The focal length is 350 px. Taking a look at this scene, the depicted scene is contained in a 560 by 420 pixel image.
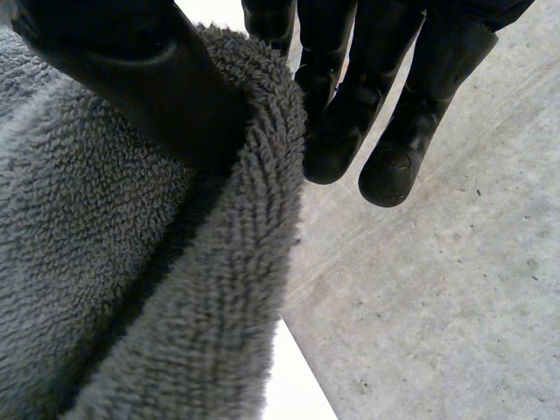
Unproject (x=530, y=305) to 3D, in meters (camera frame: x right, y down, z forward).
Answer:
(0.359, 0.140, 0.483)

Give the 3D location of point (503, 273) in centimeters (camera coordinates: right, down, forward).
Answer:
(33.8, 9.9, 50.9)

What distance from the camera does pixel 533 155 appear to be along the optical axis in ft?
1.71

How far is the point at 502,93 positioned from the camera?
1.840 feet

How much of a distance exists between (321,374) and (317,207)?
31.7 centimetres

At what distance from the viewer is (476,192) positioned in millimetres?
553

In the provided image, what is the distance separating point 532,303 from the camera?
48.3cm

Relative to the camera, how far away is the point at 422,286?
0.57 m

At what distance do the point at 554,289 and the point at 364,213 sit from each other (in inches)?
11.83

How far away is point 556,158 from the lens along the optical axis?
502 millimetres

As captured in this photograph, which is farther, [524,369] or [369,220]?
[369,220]

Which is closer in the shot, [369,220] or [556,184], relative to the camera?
[556,184]

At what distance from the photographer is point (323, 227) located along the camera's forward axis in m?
0.69

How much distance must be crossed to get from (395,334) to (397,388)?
84 mm

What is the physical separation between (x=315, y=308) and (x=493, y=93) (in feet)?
1.61

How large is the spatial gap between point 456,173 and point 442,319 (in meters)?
0.24

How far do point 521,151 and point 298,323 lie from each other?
483 millimetres

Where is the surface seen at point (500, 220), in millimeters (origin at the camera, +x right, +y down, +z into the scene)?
(344, 20, 526)

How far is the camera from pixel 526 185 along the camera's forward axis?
1.695 ft

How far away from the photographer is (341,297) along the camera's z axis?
0.64 metres
